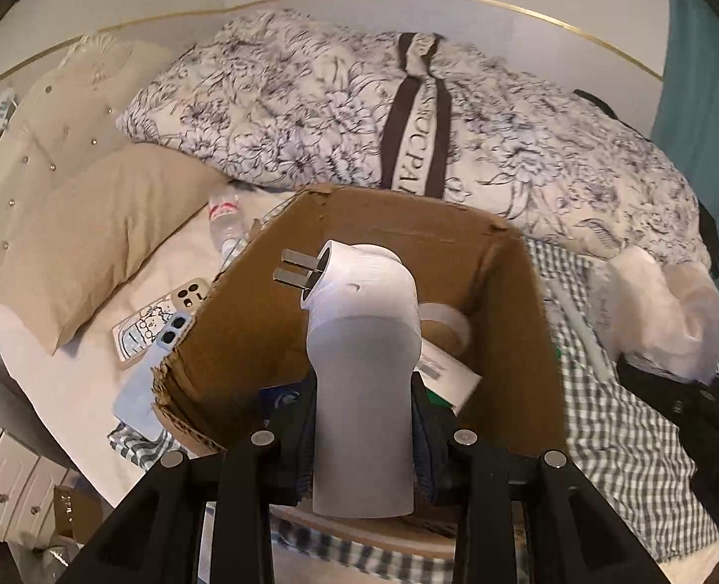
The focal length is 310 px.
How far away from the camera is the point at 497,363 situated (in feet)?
0.810

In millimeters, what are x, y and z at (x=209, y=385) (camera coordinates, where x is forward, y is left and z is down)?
(187, 103, 64)

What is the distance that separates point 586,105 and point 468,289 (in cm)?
77.7

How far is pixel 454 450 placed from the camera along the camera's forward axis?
7.2 centimetres

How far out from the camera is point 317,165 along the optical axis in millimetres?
528

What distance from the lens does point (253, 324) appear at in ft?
0.804

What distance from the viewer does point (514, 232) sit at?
27.1cm

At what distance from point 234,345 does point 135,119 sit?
672 mm

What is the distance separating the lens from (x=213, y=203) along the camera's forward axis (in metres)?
0.489

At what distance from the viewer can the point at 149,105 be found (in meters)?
0.482

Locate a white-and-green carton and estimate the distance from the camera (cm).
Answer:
[446,373], 22.9 cm

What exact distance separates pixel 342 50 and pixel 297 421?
2.270 ft

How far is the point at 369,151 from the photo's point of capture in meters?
0.508

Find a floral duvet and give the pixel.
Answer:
[423, 111]

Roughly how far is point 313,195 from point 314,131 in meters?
0.279

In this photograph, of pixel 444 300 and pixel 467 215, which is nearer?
pixel 467 215

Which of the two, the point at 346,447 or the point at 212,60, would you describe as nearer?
the point at 346,447

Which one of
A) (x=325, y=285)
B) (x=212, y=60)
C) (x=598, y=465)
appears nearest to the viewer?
(x=325, y=285)

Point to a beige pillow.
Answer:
(90, 226)

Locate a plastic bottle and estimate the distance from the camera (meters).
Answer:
[224, 216], 0.457 meters

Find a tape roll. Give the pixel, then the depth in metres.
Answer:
[446, 323], 0.341 metres

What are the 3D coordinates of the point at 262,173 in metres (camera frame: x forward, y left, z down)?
(0.552, 0.190, -0.234)

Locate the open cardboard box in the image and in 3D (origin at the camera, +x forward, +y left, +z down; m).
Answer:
(503, 251), at (0.289, -0.147, -0.043)
